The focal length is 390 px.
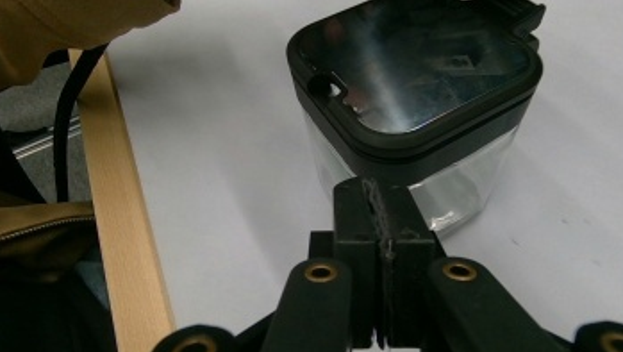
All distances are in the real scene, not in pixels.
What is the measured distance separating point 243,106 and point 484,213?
16.7 cm

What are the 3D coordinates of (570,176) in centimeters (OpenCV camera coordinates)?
(13.8, 0.0, 19.7)

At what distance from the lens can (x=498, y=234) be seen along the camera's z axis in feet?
0.609

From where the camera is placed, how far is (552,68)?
242mm

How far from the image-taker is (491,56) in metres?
0.129

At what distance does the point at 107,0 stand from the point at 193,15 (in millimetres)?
121

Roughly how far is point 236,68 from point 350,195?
8.72 inches

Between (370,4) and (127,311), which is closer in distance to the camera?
(370,4)

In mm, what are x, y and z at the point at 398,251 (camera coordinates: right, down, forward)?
(17, 14, 72)

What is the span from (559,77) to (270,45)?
203 millimetres

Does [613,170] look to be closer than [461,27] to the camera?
No

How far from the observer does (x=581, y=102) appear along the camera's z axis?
0.223m

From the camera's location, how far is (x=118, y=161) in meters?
0.258

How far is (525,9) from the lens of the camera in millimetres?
143

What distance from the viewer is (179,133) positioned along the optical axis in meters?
0.260

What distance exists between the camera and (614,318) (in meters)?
0.156

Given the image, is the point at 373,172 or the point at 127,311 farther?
the point at 127,311

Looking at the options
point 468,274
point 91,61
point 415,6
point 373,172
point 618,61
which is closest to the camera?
point 468,274

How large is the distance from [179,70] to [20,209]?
148mm

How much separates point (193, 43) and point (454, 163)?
0.831 ft

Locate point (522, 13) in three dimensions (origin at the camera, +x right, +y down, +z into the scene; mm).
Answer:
(80, -62, 143)

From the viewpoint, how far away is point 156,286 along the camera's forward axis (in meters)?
0.206

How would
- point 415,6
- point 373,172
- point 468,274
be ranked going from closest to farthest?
point 468,274, point 373,172, point 415,6
